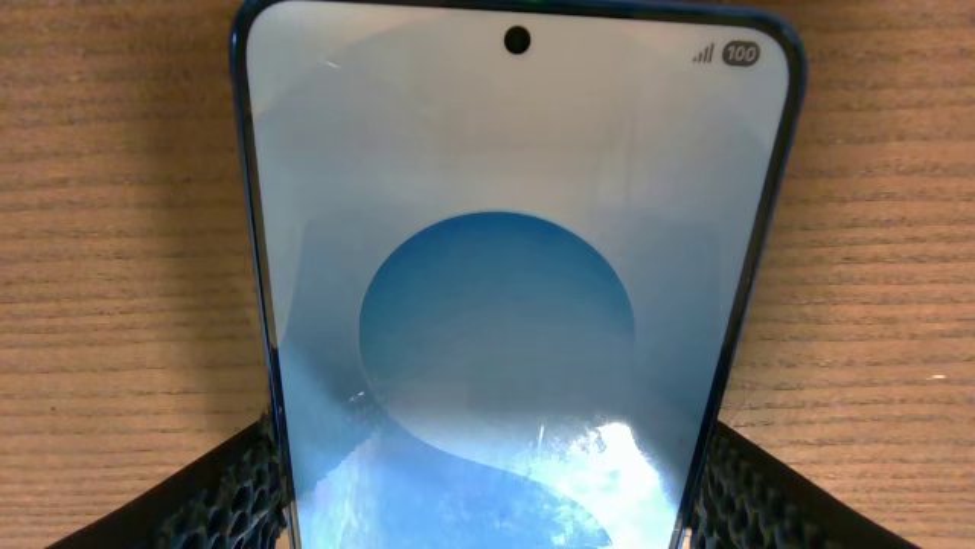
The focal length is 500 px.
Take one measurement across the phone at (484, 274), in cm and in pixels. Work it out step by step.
Physical span ≈ 7.7 cm
Opposite edges: (258, 274), (753, 274)
Span in pixels = 753 − 258 = 495 px
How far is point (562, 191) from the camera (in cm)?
7.1
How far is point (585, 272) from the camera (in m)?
0.076
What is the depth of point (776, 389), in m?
0.091
